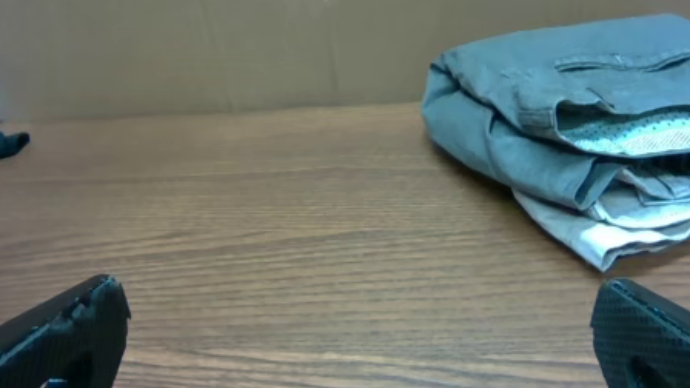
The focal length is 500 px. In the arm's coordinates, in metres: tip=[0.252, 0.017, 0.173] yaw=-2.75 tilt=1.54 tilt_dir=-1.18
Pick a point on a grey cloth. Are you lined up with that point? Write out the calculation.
Grey cloth: at (522, 85)
Where the gripper would land if it went straight down: below the image
Offset right in the image ≈ 0.123 m
Offset up in the image ≈ 0.309 m
Image right, in the arm's axes = (cos(yaw), sin(yaw)) = (cos(-2.75), sin(-2.75)) = (-0.924, -0.382)
Image up, in the arm's axes = (-sin(yaw), cos(yaw)) = (0.382, -0.924)
Move = offset right × image right + offset up × image up = 0.123 × (-0.924, -0.382) + 0.309 × (0.382, -0.924) = (0.004, -0.333) m
New position = tip + move = (0.252, 0.017) + (0.004, -0.333) = (0.256, -0.316) m
Length of the move = √(0.004² + (-0.333)²) = 0.333 m
Lined up (within 0.02 m)? 0.333 ≥ 0.02, so no
